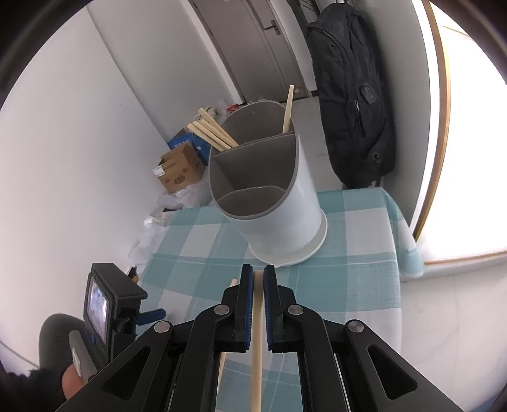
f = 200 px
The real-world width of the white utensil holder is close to 10.3 cm.
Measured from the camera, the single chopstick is 10.2 cm away.
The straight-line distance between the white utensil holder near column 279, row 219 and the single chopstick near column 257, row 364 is 12.8 cm.
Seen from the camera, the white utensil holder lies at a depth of 18.5 cm.
